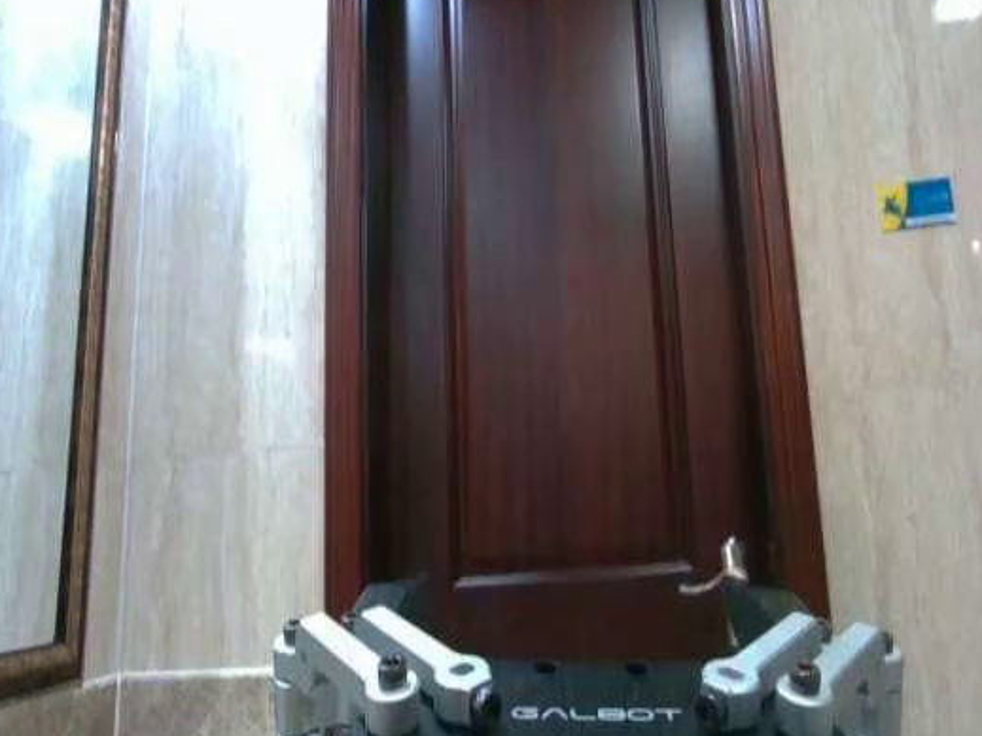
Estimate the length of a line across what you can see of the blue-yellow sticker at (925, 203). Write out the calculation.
True size ≈ 11.9 cm
Endpoints: (880, 209), (951, 200)
Size in the image = √((951 − 880)² + (209 − 200)²) = 72 px
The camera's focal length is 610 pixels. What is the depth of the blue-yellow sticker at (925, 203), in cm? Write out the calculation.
Depth = focal length × true size ÷ size in the image = 610 × 11.9 ÷ 72 = 100.8 cm
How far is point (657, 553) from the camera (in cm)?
110.5
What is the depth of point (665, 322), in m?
1.161
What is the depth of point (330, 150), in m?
1.149
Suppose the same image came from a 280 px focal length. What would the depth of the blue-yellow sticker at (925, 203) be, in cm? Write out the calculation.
Depth = focal length × true size ÷ size in the image = 280 × 11.9 ÷ 72 = 46.3 cm
